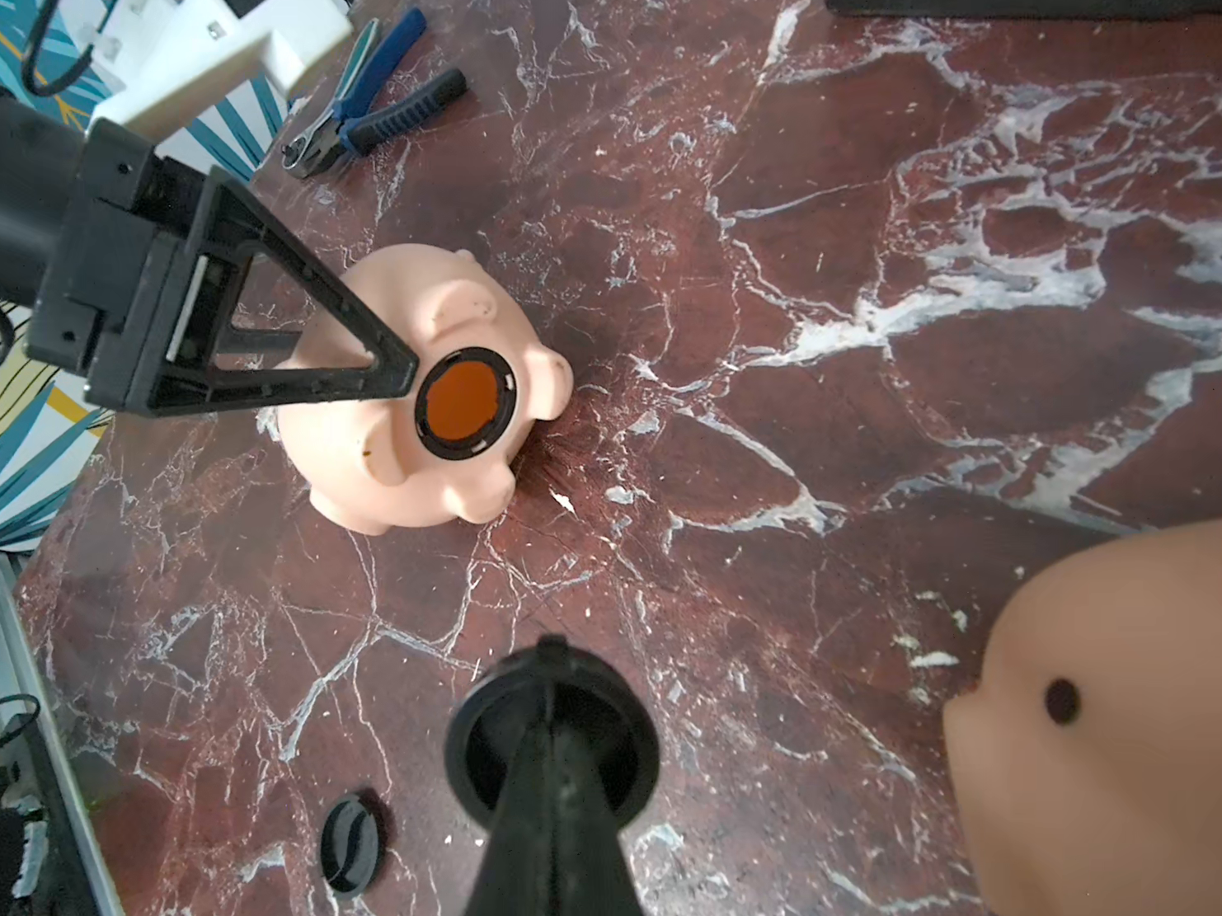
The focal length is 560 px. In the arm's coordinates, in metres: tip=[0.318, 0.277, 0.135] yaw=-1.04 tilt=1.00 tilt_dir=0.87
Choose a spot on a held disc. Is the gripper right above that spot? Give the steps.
Held disc: at (486, 748)
Spot straight below the gripper: (712, 738)
Error right in the picture: about -0.010 m
Error up in the picture: about 0.000 m
Picture right, in the arm's axes = (cos(yaw), sin(yaw)) = (cos(-1.04), sin(-1.04)) = (0.506, -0.862)
Picture up, in the arm's axes = (-sin(yaw), cos(yaw)) = (0.862, 0.506)
Move = error right * picture right + error up * picture up = -0.010 * (0.506, -0.862) + 0.000 * (0.862, 0.506) = (-0.005, 0.009) m
Goal = tip + move = (0.318, 0.277) + (-0.005, 0.009) = (0.313, 0.286) m
Length of the move = sqrt((-0.005)^2 + 0.009^2) = 0.010 m
Lined up (within 0.02 m)? 0.010 < 0.02, so yes
